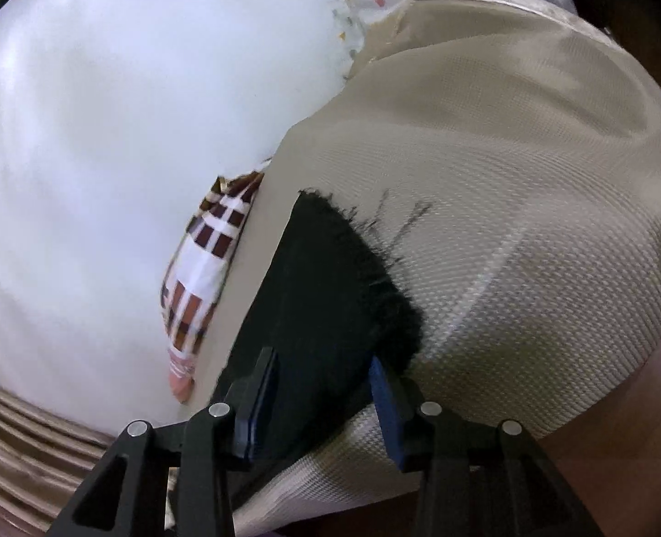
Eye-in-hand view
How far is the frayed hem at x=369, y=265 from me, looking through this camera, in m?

Approx. 0.146 meters

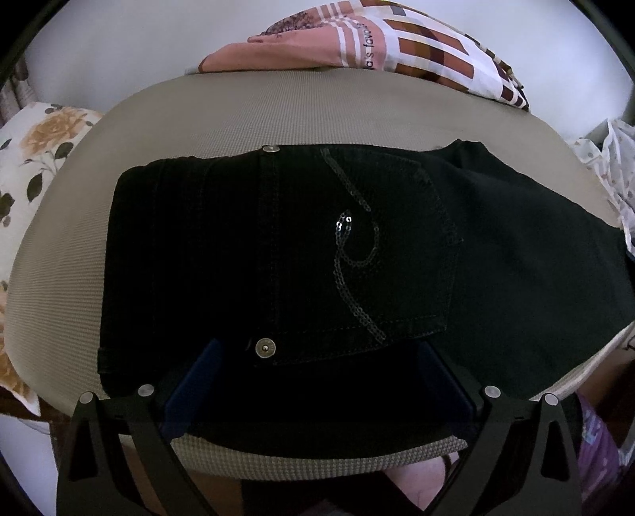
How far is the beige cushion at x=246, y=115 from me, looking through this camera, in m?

Approx. 0.234 meters

